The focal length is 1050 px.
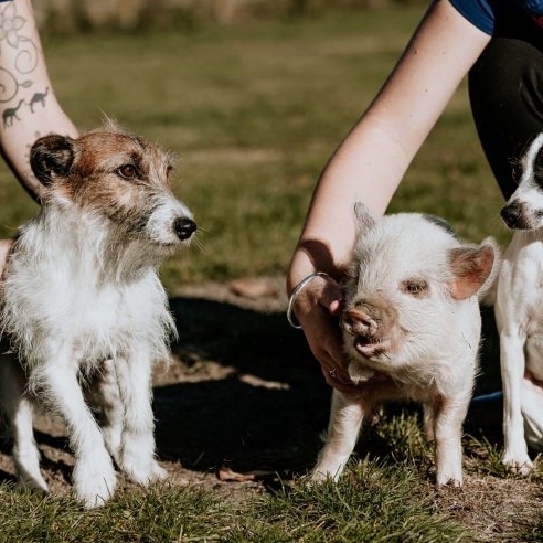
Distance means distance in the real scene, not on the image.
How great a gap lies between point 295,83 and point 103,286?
47.8 ft

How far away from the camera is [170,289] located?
7115mm

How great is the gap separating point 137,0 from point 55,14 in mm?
2544

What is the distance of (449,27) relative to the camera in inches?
169

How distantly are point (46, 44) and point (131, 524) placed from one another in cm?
2297

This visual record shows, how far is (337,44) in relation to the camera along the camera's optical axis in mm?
23849

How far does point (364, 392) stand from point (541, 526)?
76 centimetres

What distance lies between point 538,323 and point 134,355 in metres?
1.61

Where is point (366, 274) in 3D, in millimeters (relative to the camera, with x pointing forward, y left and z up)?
(3425, -312, -9)

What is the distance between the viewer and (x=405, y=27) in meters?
25.2

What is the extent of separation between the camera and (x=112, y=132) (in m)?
4.18

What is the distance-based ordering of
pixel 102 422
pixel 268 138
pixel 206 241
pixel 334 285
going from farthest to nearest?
1. pixel 268 138
2. pixel 206 241
3. pixel 102 422
4. pixel 334 285

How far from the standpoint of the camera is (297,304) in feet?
12.7

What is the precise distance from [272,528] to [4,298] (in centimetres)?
141

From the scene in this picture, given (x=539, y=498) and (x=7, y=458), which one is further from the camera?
(x=7, y=458)

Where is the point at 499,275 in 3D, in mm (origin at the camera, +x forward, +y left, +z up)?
(4234, -923, -16)

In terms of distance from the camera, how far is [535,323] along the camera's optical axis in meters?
4.17

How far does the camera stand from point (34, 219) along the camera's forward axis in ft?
13.5

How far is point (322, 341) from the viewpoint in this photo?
366cm

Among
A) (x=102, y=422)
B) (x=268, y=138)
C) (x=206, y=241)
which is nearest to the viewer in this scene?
(x=102, y=422)

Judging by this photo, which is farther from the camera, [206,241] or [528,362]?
[206,241]

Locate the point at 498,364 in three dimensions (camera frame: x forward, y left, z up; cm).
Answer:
(557, -121, -50)
